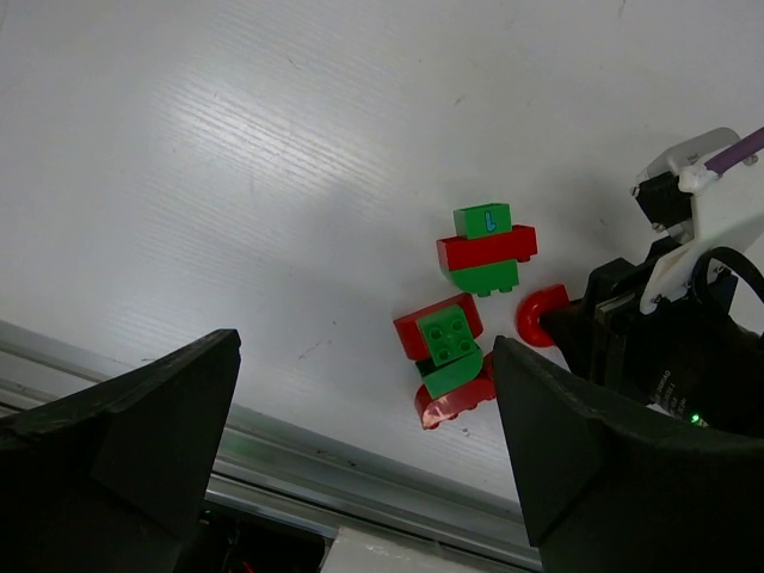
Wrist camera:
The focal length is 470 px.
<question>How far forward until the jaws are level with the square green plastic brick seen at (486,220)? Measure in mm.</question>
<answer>Approx. 156mm.</answer>
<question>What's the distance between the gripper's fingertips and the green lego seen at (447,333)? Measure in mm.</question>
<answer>180mm from the fingertips.</answer>
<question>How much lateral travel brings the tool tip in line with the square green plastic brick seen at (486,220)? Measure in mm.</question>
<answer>Close to 75mm right.</answer>
